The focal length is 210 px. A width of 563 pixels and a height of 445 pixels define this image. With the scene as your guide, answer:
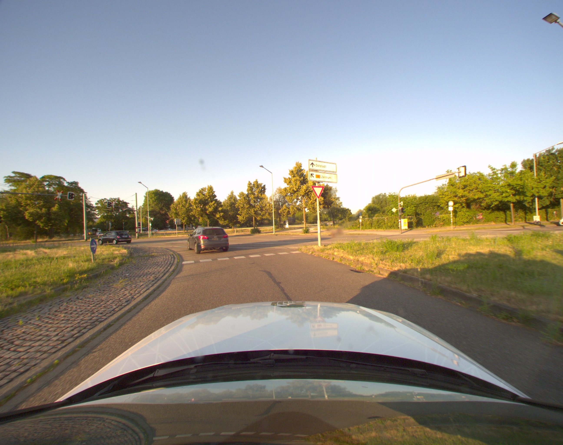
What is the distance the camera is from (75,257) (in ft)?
32.3

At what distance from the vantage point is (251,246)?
1461 cm

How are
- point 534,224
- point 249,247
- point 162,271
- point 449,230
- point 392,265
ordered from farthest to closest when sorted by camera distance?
point 534,224 → point 449,230 → point 249,247 → point 162,271 → point 392,265

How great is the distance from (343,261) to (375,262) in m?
1.65

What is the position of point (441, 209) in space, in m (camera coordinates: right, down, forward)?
(26.82, -2.06, 36.21)

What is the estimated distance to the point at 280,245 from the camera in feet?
50.1

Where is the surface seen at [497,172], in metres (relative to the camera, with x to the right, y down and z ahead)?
(27.56, -6.25, 27.45)

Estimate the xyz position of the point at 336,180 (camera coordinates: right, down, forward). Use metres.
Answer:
(3.02, -2.38, 12.41)

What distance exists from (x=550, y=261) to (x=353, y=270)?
5.04 m

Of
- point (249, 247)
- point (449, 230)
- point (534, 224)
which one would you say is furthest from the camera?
point (534, 224)

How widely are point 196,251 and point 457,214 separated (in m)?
35.5

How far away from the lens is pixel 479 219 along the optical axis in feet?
106

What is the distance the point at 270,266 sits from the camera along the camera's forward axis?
762cm

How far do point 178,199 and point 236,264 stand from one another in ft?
156

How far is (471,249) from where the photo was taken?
26.6 ft

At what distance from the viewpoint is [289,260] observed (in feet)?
28.2

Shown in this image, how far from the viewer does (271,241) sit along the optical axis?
19.4 metres

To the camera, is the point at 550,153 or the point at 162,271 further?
the point at 550,153

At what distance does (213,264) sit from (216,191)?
115 ft

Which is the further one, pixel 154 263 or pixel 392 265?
pixel 154 263

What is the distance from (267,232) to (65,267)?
104ft

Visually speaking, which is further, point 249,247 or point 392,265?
point 249,247

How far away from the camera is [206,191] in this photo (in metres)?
41.1
